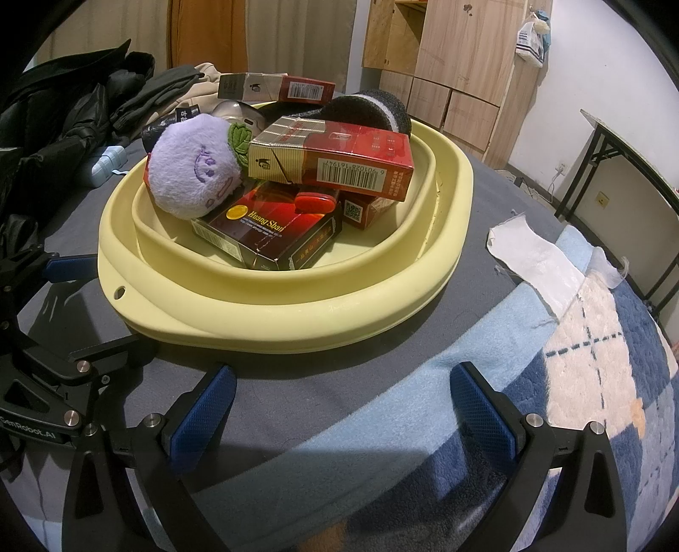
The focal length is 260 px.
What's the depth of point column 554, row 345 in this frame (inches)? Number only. 4.7
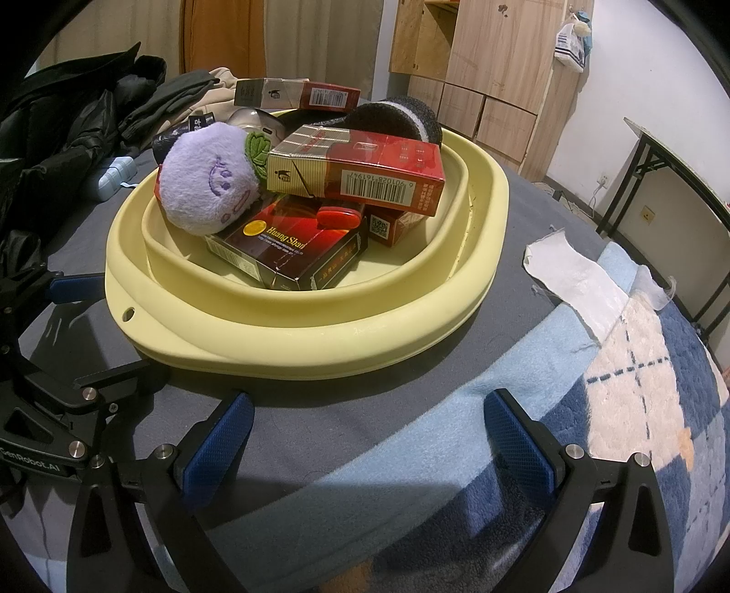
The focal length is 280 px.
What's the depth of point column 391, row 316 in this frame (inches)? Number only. 3.8
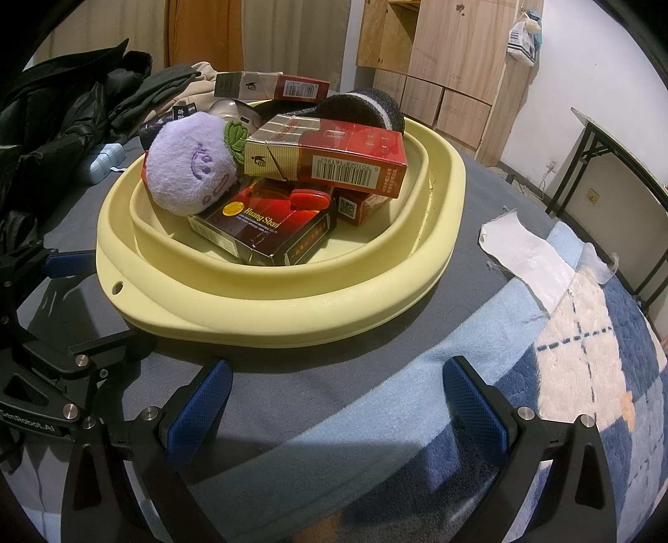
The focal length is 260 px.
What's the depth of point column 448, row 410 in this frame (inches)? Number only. 3.9
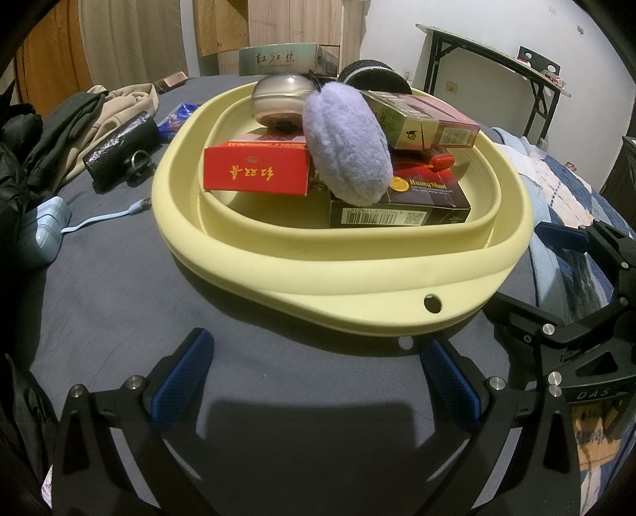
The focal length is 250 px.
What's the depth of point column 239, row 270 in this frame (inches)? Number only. 3.2
